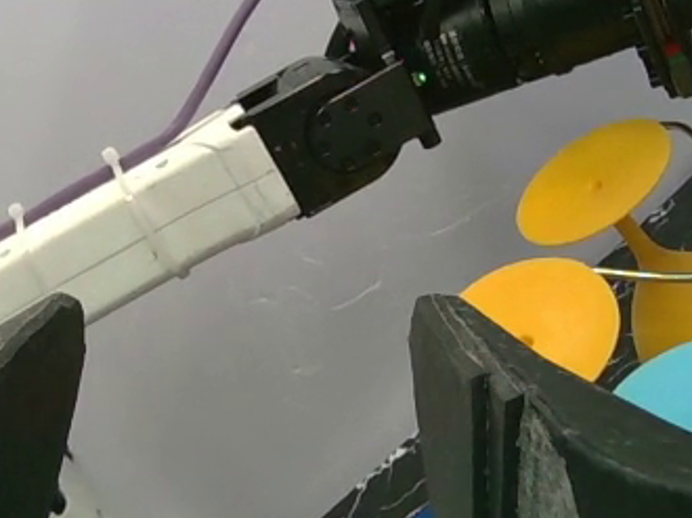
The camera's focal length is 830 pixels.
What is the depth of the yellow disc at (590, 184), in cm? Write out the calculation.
Actual size ≈ 7.4 cm
Endpoints: (522, 233), (666, 130)
Size in pixels = √((666 − 522)² + (233 − 130)²) = 177 px
Distance from the camera = focal length × actual size ÷ size in pixels = 830 × 7.4 ÷ 177 = 34.7 cm
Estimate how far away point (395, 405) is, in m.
0.872
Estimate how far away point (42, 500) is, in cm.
12.2
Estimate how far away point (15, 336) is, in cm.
11.5
